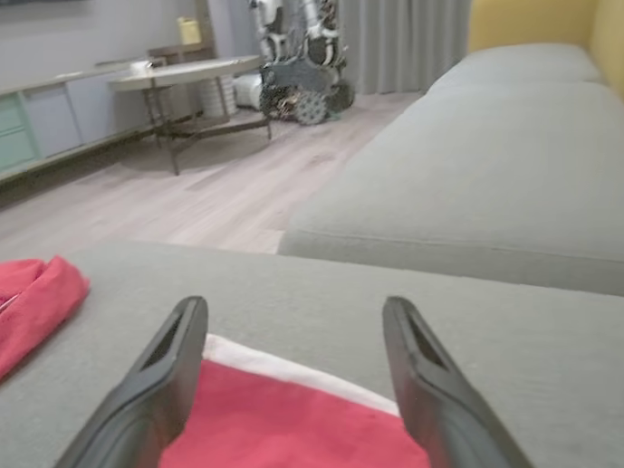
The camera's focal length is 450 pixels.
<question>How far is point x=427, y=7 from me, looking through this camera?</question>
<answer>10.9 ft.</answer>
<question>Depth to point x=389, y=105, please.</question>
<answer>10.4 ft.</answer>
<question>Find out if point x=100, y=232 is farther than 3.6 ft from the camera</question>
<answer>Yes.</answer>
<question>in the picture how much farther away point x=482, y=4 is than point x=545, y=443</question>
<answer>7.4 ft.</answer>
